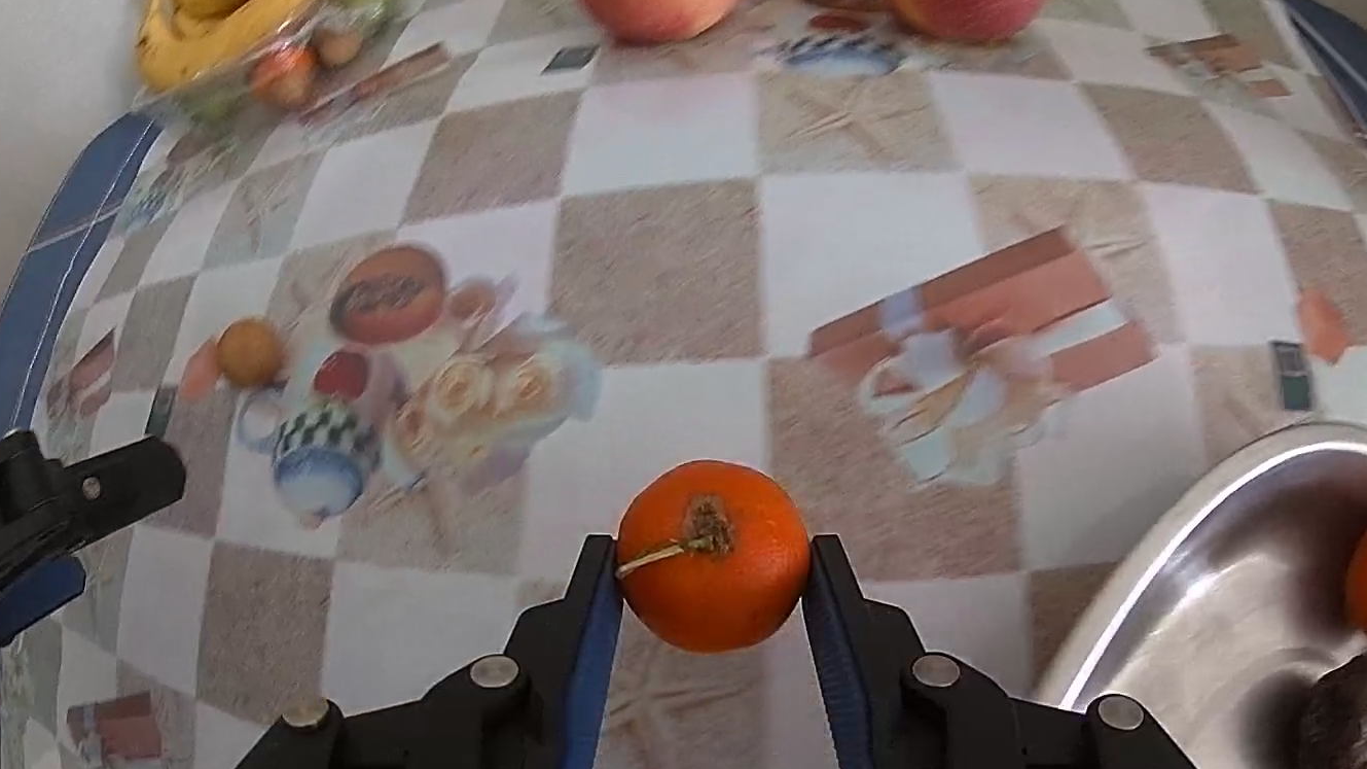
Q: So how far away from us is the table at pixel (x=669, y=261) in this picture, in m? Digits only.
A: 0.192
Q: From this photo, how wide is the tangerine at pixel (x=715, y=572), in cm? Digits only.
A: 3.4
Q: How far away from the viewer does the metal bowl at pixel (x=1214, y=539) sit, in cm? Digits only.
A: 12.1
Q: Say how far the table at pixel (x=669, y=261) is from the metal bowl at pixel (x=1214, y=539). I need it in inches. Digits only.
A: 7.0
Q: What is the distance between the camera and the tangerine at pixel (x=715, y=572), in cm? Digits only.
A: 10.3
